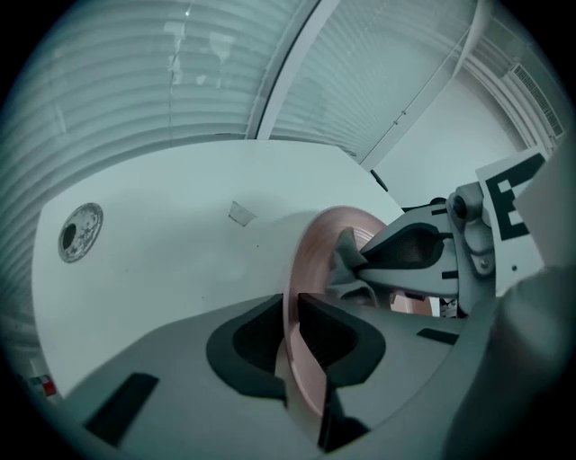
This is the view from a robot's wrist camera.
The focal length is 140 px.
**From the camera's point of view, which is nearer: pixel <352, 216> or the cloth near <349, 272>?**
cloth near <349, 272>

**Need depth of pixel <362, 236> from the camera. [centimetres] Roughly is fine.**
18

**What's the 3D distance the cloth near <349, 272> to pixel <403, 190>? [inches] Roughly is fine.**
85

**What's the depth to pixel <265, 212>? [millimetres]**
153

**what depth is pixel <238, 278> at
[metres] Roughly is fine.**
0.10

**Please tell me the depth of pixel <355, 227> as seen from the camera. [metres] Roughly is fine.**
0.18

